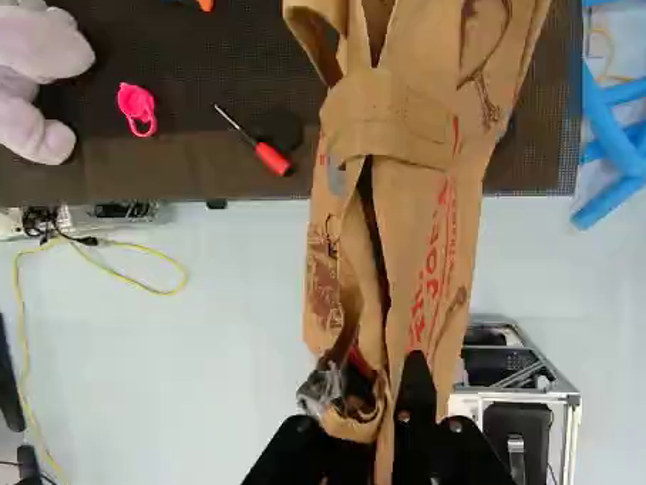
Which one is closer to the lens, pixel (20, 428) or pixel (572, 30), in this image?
pixel (572, 30)
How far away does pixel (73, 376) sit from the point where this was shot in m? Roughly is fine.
about 1.7 metres
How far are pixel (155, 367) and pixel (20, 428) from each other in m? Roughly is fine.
about 0.9 metres
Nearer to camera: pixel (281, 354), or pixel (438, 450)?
pixel (438, 450)
